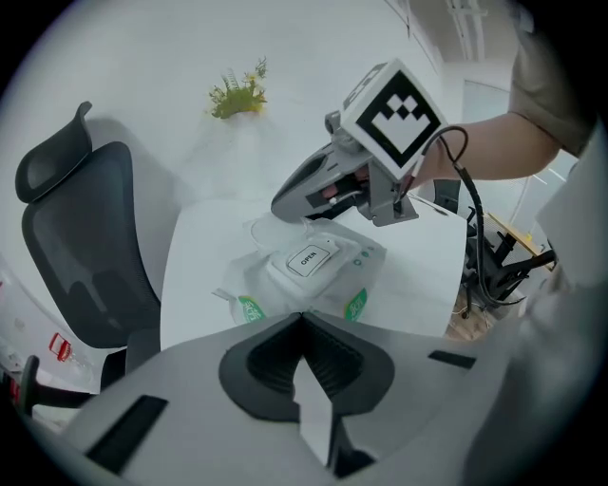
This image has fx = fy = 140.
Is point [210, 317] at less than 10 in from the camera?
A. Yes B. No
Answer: A. Yes
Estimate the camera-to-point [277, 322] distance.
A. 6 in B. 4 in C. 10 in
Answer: B. 4 in
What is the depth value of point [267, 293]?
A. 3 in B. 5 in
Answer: B. 5 in
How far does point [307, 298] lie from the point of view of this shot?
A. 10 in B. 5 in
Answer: B. 5 in
